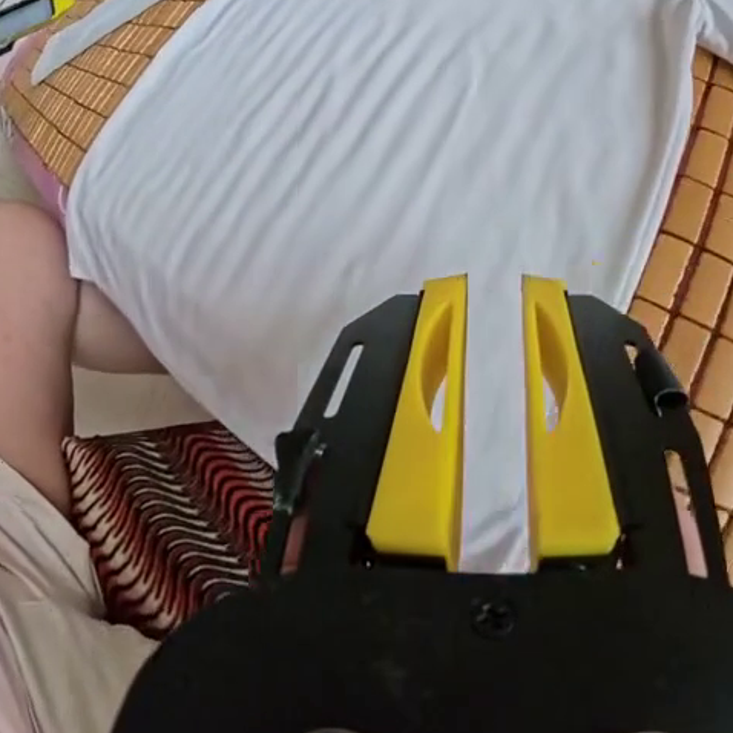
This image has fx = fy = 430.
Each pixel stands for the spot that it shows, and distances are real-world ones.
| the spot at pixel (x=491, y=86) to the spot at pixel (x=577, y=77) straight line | 65 millimeters. |
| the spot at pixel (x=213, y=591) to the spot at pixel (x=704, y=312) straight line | 433 millimeters. |
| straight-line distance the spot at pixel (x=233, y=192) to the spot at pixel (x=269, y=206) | 41 millimeters. |
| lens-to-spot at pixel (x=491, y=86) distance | 254 millimeters. |
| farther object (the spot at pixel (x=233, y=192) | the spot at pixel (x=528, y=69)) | The spot at pixel (x=233, y=192). |
